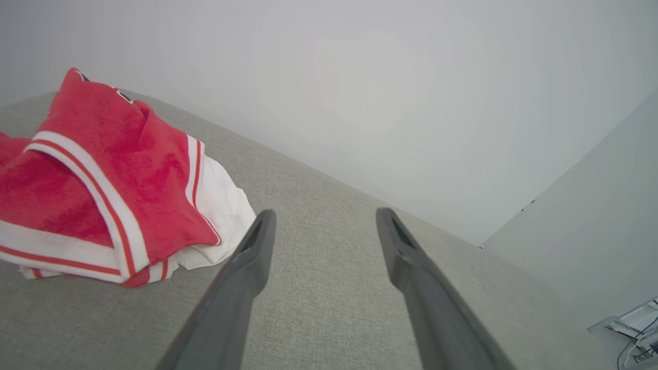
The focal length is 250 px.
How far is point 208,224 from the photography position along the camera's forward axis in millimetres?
222

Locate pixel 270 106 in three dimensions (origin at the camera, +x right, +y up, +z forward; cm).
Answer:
(-12.5, 15.5, 55.2)

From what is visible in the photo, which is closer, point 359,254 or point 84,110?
point 84,110

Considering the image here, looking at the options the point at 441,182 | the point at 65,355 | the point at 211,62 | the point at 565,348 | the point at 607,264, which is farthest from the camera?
the point at 607,264

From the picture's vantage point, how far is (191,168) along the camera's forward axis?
23.7 cm

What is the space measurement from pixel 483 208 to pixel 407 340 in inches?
23.02

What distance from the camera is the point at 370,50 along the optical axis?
49.6 centimetres

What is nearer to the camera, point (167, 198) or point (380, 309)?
point (167, 198)

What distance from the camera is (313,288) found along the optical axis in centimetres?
25.3

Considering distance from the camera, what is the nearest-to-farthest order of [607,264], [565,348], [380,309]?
[380,309] < [565,348] < [607,264]

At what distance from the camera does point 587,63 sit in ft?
1.688

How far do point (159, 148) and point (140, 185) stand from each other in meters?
0.039

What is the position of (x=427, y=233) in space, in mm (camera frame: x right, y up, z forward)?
(185, -102, 465)

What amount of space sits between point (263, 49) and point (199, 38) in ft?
0.411

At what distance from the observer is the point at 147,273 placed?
18.5cm

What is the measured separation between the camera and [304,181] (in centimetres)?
40.9

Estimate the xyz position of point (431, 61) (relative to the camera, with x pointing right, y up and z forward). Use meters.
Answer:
(0.210, 0.235, 0.509)

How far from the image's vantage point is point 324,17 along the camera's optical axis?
0.465m

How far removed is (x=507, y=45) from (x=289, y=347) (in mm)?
635

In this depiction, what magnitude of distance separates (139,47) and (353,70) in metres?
0.430

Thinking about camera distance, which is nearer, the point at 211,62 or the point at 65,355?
the point at 65,355

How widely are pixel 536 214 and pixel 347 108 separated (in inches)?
28.42

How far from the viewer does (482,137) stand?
0.599 meters
